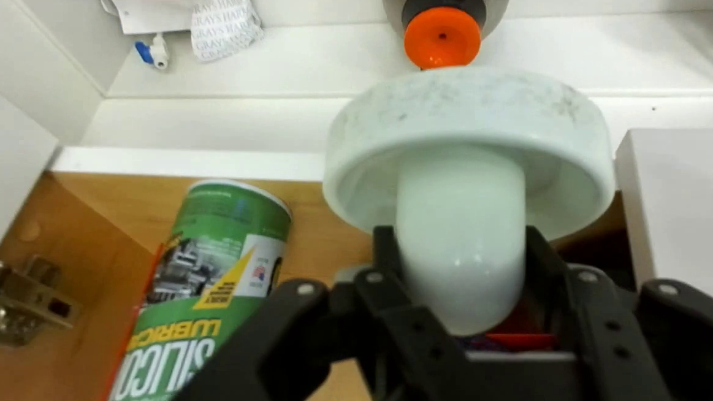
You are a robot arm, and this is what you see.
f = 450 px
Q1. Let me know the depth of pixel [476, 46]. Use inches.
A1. From where the picture was taken, pixel [476, 46] is about 21.3 inches away.

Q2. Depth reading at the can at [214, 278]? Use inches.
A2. Looking through the camera, the can at [214, 278] is about 9.1 inches away.

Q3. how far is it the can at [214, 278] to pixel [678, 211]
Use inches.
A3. Pixel [678, 211] lies at a distance from the can at [214, 278] of about 8.6 inches.

